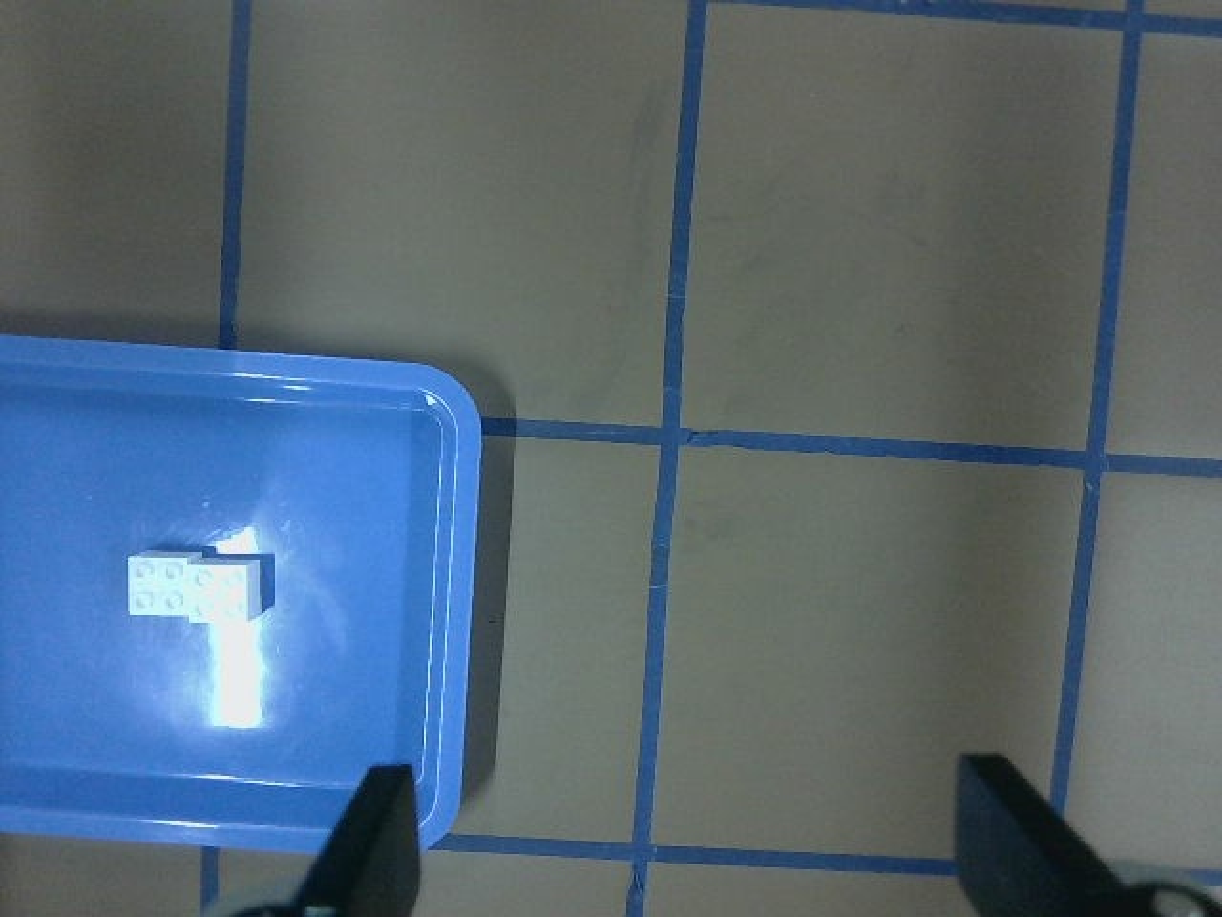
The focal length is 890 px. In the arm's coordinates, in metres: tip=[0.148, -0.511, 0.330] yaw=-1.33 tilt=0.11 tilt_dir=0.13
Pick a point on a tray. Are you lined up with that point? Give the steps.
Tray: at (167, 730)
Spot straight below the gripper: (632, 559)
Gap right in the picture ≈ -0.267 m
Gap up in the picture ≈ -0.092 m
Picture right, in the arm's axes = (cos(yaw), sin(yaw)) = (cos(-1.33), sin(-1.33)) = (0.238, -0.971)
Picture up, in the arm's axes = (-sin(yaw), cos(yaw)) = (0.971, 0.238)
Move = gap right × picture right + gap up × picture up = -0.267 × (0.238, -0.971) + (-0.092) × (0.971, 0.238) = (-0.153, 0.237) m
Goal = tip + move = (0.148, -0.511) + (-0.153, 0.237) = (-0.005, -0.274) m
Distance to move = √((-0.153)² + 0.237²) = 0.282 m
Lined up (within 0.02 m)? 0.282 ≥ 0.02, so no
